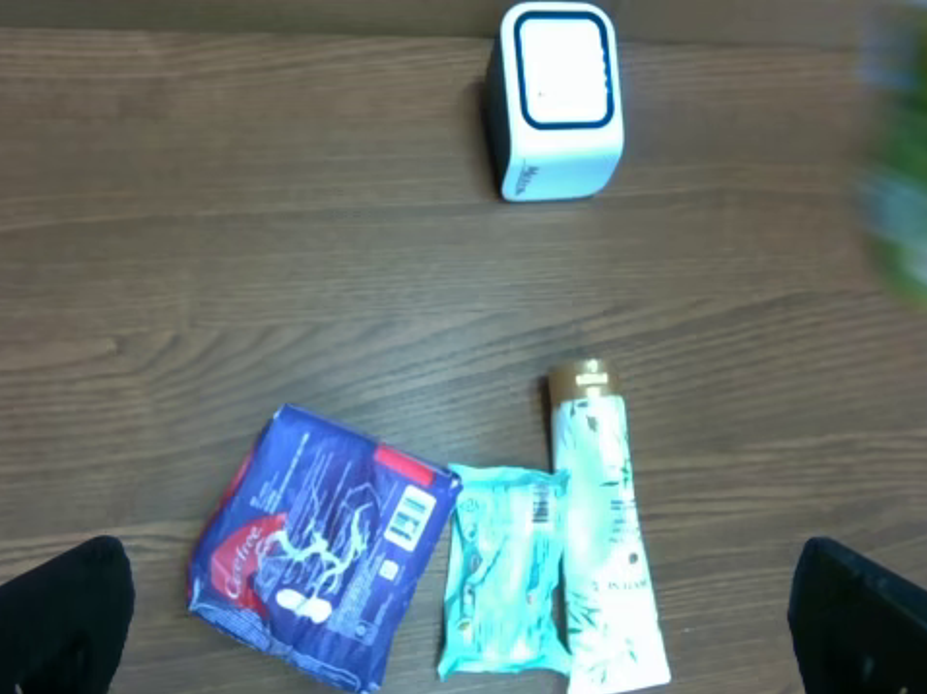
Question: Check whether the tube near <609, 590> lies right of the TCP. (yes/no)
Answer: Yes

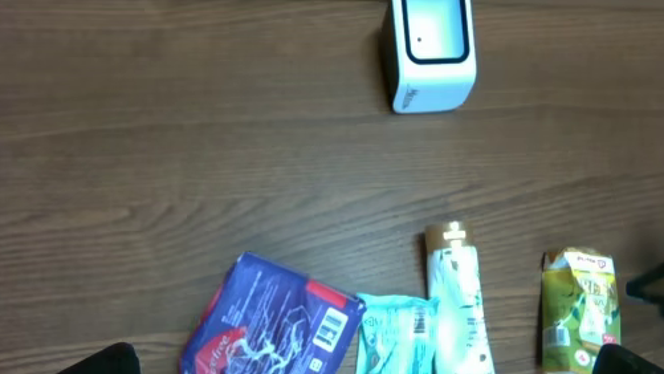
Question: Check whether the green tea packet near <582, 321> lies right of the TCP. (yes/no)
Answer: Yes

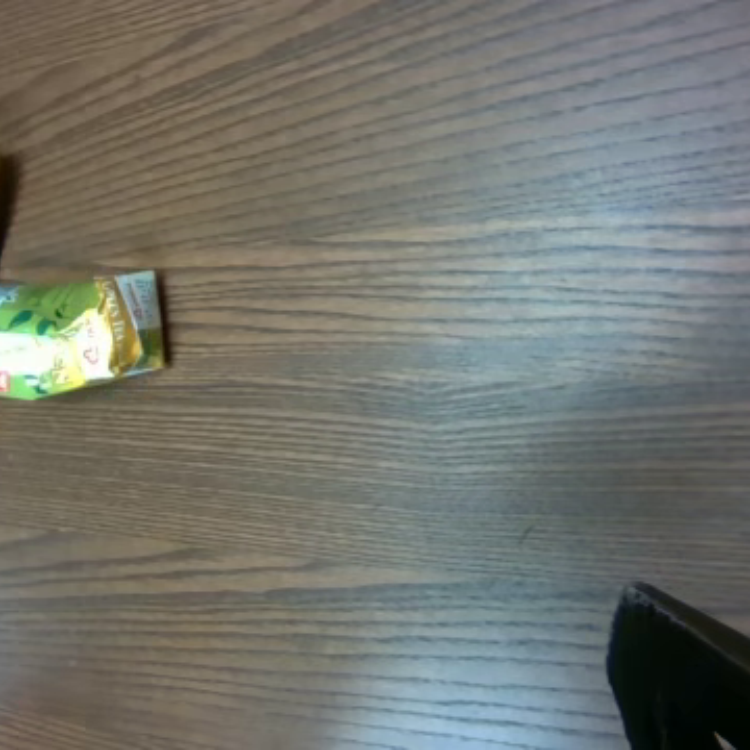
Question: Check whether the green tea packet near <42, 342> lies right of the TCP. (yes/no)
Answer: No

